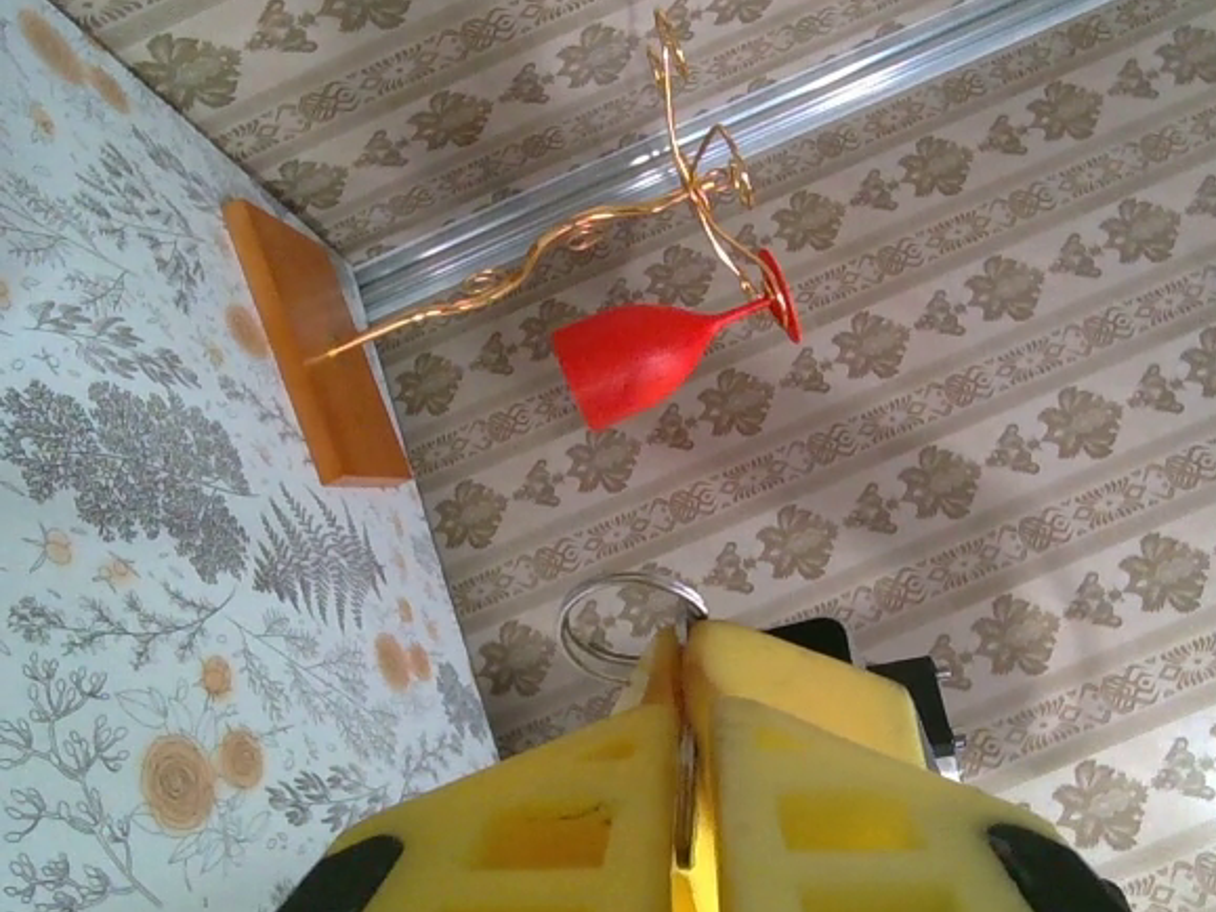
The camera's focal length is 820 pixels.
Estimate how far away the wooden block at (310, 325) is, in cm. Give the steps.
Actual size ~ 21.5 cm
Edge pixels: (270, 214), (367, 485)
Size in pixels = sqrt((367 - 270)**2 + (485 - 214)**2) = 288 px
Distance = focal length * actual size / size in pixels = 820 * 21.5 / 288 = 61.2 cm
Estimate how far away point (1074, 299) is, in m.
0.74
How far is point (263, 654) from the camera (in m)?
0.41
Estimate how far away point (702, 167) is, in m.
0.82
